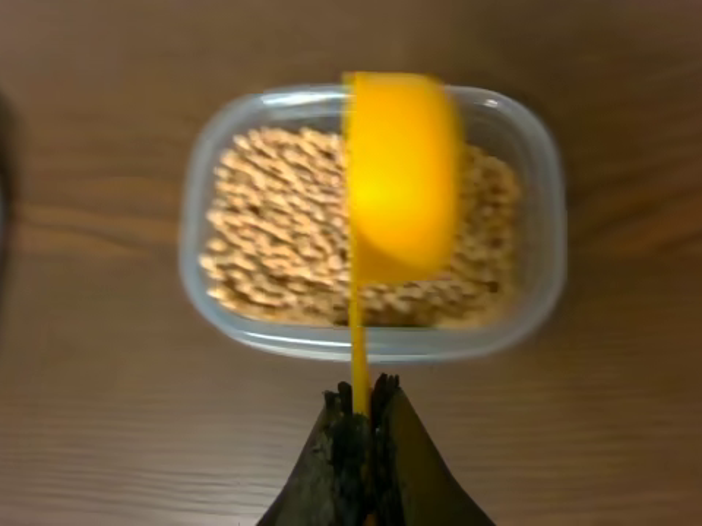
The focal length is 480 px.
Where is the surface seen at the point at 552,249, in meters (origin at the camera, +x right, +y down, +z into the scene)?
(0.081, -0.006, 0.190)

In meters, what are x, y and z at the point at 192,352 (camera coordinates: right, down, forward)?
(-0.089, 0.051, 0.268)

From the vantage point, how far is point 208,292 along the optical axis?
0.200m

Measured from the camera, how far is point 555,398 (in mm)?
245

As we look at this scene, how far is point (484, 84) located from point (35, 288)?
300 millimetres

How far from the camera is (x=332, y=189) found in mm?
230

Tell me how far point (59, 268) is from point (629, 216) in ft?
1.099

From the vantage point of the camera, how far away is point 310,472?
6.9 cm

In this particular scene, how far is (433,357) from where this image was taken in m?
0.188

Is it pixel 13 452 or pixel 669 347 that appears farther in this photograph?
pixel 13 452

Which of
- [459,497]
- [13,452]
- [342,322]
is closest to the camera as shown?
[459,497]

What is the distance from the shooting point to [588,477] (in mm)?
235

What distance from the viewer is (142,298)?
278 mm

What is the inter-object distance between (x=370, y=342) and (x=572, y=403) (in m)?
0.128

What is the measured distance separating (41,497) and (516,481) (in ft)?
0.836

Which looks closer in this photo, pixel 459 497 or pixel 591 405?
pixel 459 497

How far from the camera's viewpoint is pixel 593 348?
24.9cm

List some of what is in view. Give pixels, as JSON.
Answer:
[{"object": "yellow scoop", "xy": [401, 168]}]
